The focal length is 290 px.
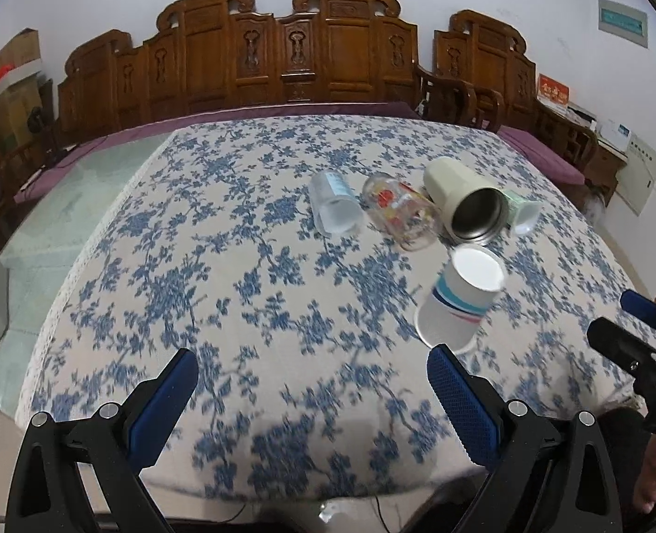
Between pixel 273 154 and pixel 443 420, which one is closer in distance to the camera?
pixel 443 420

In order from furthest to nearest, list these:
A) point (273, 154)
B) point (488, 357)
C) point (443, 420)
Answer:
point (273, 154)
point (488, 357)
point (443, 420)

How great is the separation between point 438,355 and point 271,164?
47.1 cm

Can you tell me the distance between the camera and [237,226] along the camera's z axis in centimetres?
36.5

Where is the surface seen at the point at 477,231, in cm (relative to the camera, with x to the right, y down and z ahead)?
(20.5, -4.8, 35.4)

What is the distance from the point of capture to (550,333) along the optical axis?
0.843ft

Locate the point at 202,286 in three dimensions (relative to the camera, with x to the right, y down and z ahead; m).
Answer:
(-0.137, 0.022, 0.292)

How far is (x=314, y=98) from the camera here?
121.2cm

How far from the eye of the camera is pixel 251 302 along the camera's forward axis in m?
0.281

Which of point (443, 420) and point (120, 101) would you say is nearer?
point (443, 420)

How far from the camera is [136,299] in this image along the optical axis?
0.273 meters

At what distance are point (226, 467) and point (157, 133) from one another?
1.305 m

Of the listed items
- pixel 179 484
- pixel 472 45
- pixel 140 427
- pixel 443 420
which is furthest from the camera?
pixel 472 45

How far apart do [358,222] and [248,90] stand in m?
1.194

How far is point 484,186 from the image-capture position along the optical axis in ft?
0.958

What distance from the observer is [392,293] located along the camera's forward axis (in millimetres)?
297

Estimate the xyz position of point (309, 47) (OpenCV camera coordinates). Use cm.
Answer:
(-7.5, -104.1, 107.0)

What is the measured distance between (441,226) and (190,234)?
1.108 ft

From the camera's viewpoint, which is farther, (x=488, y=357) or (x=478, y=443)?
(x=488, y=357)

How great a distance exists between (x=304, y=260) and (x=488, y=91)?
0.983 m

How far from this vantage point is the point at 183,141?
1.974 feet

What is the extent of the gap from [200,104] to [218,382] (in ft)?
4.664

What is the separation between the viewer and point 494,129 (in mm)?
818
